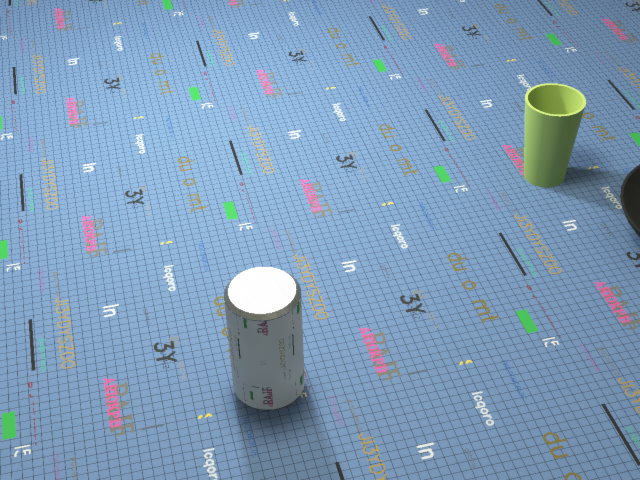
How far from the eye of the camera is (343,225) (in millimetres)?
1150

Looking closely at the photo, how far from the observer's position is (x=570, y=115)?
1121 mm

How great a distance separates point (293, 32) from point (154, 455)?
74.1cm

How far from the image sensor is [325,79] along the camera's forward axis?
137.7cm

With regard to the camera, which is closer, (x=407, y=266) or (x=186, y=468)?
(x=186, y=468)

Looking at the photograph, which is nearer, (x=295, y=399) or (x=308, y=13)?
(x=295, y=399)

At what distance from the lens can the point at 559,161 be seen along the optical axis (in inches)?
45.97

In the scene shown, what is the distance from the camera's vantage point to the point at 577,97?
1.156m

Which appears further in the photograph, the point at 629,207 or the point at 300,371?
the point at 629,207

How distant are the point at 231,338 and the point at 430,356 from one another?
0.204 m

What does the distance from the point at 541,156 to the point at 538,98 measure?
66 millimetres

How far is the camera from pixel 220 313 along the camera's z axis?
104.9cm

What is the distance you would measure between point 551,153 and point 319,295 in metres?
0.310

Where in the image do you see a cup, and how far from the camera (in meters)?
(550, 132), 1.137 meters

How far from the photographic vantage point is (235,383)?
949mm

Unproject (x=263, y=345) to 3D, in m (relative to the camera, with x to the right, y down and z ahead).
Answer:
(-0.048, 0.089, 0.893)

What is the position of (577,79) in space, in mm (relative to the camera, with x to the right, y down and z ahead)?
(334, -208, 1366)

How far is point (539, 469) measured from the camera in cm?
89.8
